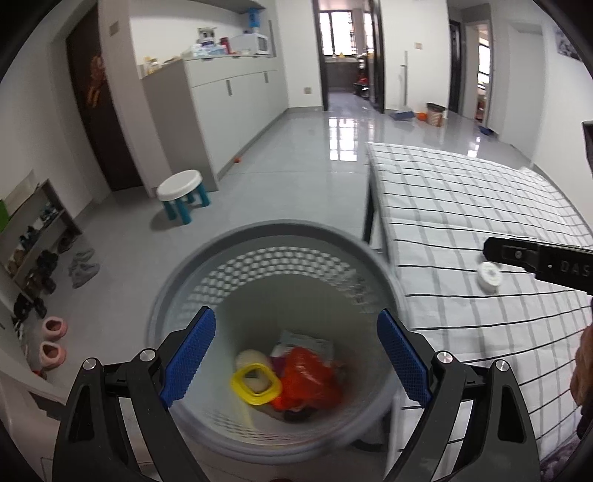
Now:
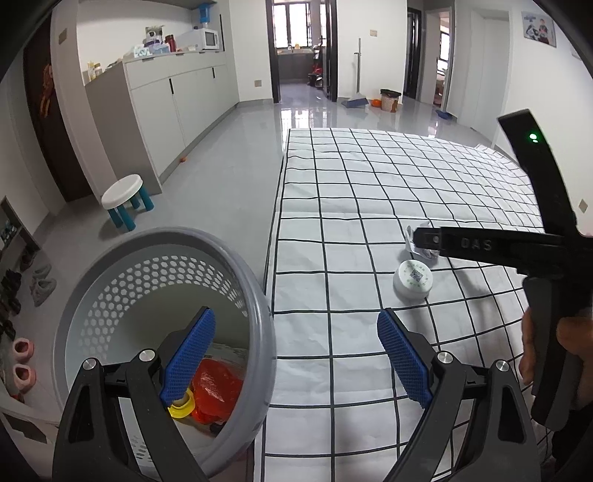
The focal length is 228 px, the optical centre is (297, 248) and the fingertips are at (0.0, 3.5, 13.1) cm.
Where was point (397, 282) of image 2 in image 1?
[479, 278]
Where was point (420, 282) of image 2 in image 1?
[494, 278]
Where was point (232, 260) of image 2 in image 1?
[370, 253]
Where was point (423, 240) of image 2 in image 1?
[500, 251]
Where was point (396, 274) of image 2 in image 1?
[477, 272]
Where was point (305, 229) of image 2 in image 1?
[410, 233]
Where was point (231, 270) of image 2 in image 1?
[369, 261]
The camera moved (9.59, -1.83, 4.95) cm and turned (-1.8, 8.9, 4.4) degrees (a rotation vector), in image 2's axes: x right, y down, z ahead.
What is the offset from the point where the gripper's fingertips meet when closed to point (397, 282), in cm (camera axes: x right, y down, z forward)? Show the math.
In image 1: (479, 278)
Lens distortion: too large to triangulate
Estimated depth ≈ 19.1 cm
Right of the camera ≈ 9.1 cm
Down from the camera ≈ 3.1 cm
Offset = (right, down, depth) − fingertips = (9.1, 3.1, 19.1) − (0.0, 3.5, 13.1) = (9.1, -0.4, 6.0) cm
If I closed now, would that point be between the fingertips? no
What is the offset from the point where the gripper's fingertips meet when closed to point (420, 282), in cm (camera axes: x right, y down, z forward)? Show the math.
In image 1: (494, 278)
Lens distortion: noticeable, but triangulation still works here
Corrected for the turn = (494, 278) rotated by (1.8, -8.9, -4.4) degrees = (440, 256)
Disparity in y = 256 − 282 = -26 px
Pixels from centre = 256 − 248 = 8 px
Depth = (focal length × move down − pixels from centre × move ahead) / disparity = (228 × (-1.83) − 8 × 4.95) / (-26) = (-417.24 − 39.6) / (-26) = -456.84 / (-26) = 17.6 cm
Right of the camera ≈ 10.7 cm
Down from the camera ≈ 3.0 cm
Offset = (right, down, depth) − fingertips = (10.7, 3.0, 17.6) − (0.0, 3.5, 13.1) = (10.7, -0.5, 4.5) cm
If I closed now, would that point be between the fingertips? no
